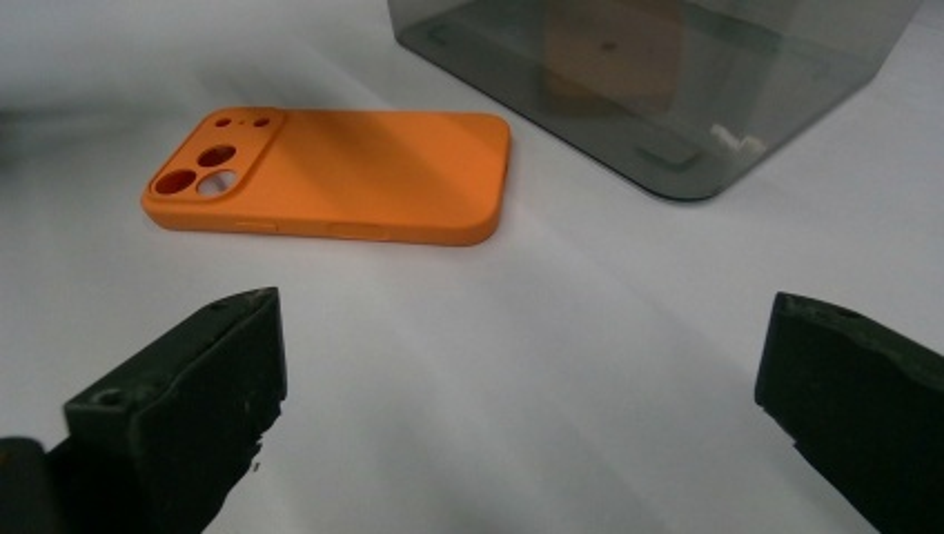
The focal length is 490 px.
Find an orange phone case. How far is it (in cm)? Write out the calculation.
Pixel: (352, 174)
Opposite edges: (163, 165), (501, 181)
Span in the image = sqrt((501 - 163)^2 + (181 - 165)^2) = 338 px
Physical span: about 14.9 cm
Distance from the camera = focal length * physical span / span in the image = 490 * 14.9 / 338 = 21.6 cm
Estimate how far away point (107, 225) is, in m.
0.212
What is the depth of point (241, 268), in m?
0.188
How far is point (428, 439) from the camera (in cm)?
13.8
